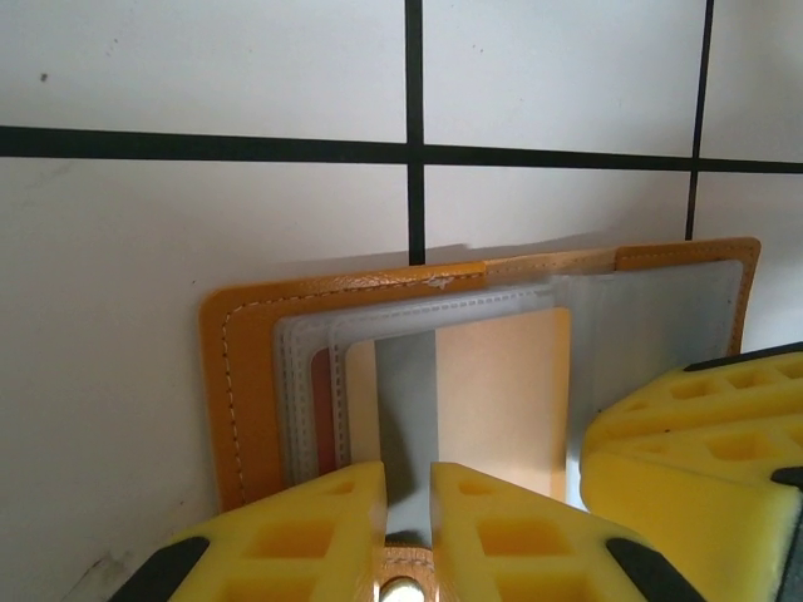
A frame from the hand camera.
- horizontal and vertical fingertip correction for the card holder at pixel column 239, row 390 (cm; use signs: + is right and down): (-3, -2)
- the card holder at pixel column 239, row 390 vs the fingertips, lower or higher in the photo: higher
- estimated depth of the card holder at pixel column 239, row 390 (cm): 8
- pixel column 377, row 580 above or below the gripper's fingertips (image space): below
